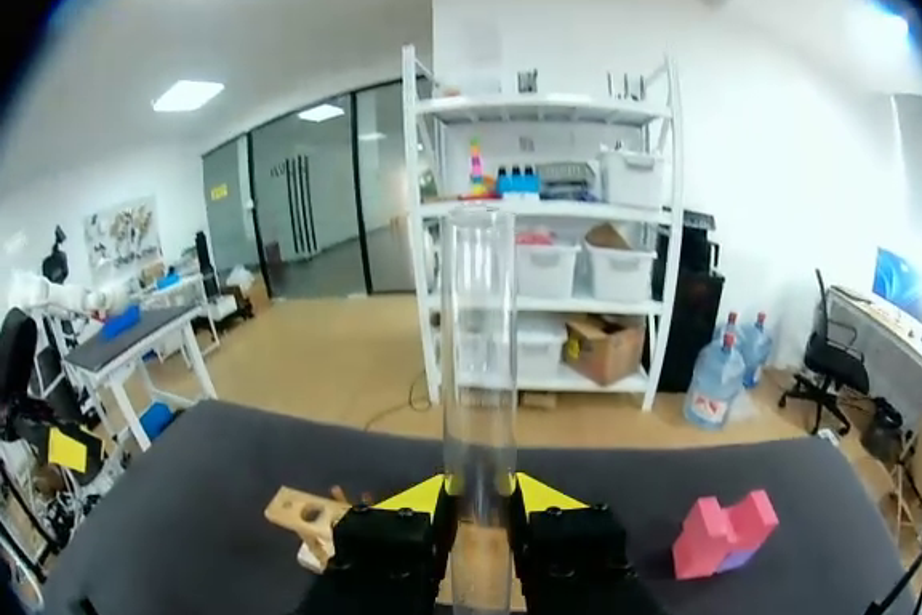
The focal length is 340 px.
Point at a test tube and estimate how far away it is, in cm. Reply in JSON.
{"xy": [477, 239], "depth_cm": 8.9}
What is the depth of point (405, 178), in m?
2.83
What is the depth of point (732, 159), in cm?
135.8
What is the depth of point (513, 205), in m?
1.28
